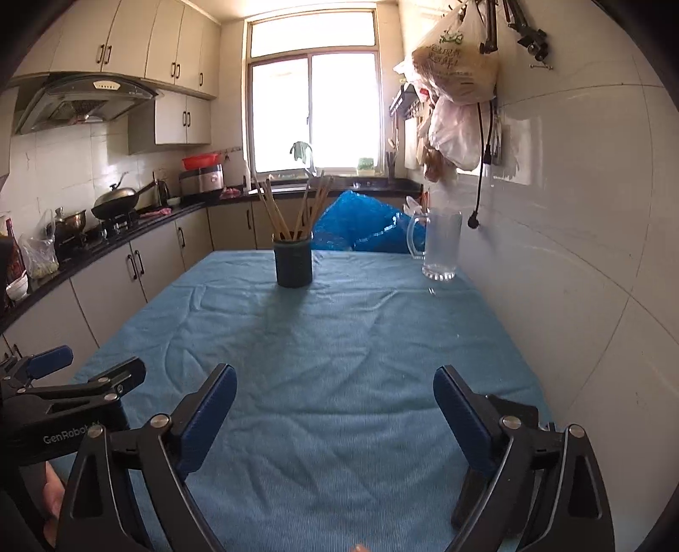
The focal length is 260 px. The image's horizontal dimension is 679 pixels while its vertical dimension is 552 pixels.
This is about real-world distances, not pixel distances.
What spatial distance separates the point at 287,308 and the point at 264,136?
207.4 centimetres

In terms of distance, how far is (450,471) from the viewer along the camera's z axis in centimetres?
18.4

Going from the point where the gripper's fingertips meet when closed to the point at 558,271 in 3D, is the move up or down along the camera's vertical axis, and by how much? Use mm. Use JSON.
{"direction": "up", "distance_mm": 79}

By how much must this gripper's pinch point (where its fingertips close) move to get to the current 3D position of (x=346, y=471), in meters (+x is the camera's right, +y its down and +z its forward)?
(0.009, 0.124, 0.068)

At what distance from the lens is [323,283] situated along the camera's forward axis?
53.2 cm

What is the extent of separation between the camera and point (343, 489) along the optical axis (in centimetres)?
18.0

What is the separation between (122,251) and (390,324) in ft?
3.91

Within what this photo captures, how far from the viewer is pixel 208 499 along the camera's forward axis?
0.16 meters

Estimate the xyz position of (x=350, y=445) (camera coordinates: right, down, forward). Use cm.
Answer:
(1.5, 14.7, 22.3)

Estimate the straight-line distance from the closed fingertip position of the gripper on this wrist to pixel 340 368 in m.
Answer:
0.20

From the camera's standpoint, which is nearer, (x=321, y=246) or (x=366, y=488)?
(x=366, y=488)

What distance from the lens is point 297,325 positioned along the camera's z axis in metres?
0.41

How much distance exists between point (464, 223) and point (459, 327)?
57.1cm

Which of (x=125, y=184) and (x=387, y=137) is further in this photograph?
(x=387, y=137)

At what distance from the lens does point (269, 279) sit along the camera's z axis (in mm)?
553

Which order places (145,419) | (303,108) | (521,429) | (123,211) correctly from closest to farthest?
(521,429) → (145,419) → (123,211) → (303,108)

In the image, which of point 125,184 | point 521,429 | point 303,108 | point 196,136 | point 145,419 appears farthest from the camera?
point 303,108

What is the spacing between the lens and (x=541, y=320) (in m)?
0.39

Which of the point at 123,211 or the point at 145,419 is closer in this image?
the point at 145,419

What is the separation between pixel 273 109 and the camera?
177.1cm

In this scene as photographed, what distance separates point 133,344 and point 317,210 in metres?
0.43

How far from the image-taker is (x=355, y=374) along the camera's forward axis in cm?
31.3

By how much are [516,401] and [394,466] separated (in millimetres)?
179

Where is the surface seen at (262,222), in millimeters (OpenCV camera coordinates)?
(-473, -467, 1610)

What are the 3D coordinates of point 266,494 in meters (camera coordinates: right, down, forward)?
(-0.059, 0.173, 0.172)

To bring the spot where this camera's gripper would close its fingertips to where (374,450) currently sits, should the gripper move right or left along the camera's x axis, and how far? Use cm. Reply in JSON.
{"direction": "right", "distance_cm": 3.7}

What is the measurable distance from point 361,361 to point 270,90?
7.726 ft
